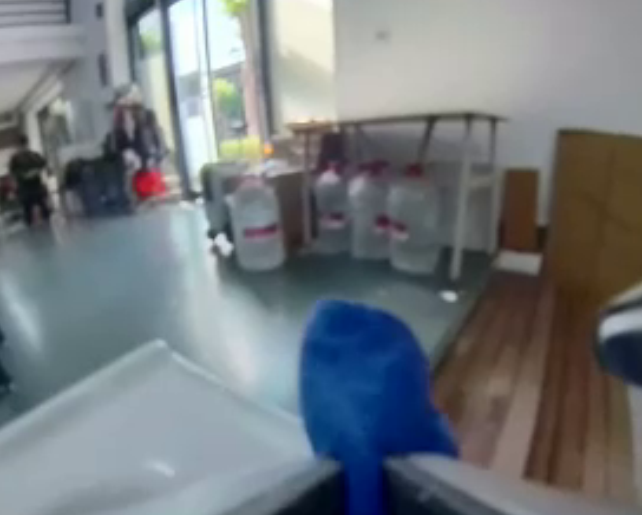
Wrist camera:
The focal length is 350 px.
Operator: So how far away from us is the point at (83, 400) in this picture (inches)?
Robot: 10.2 inches
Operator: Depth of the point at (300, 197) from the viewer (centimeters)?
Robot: 210.6 centimeters
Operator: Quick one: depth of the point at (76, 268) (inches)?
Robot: 91.6 inches
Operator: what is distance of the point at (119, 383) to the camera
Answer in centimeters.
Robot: 28.2 centimeters
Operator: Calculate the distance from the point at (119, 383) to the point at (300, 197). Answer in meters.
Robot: 1.884 meters
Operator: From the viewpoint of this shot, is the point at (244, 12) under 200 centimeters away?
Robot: No
